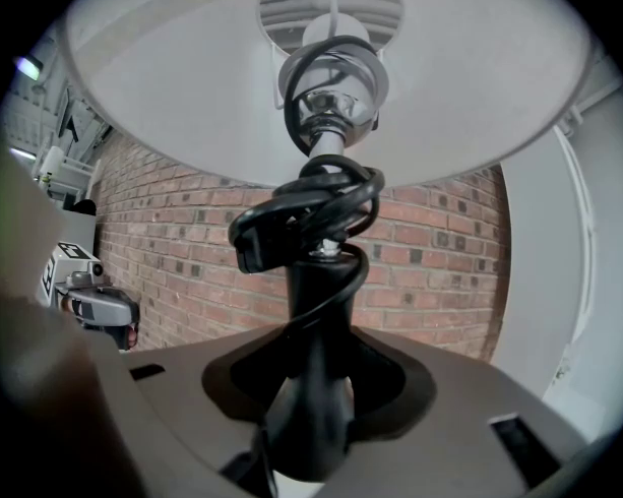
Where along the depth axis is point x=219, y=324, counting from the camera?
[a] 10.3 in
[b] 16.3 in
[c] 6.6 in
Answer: b
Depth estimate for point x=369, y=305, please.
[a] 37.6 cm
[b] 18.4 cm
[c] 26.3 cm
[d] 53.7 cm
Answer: a
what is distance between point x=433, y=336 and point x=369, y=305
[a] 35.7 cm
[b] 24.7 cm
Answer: b
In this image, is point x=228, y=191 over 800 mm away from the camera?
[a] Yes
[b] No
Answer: b
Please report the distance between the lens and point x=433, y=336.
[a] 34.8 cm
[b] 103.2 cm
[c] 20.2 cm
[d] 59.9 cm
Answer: a
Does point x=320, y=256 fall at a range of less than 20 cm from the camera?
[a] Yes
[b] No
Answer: a
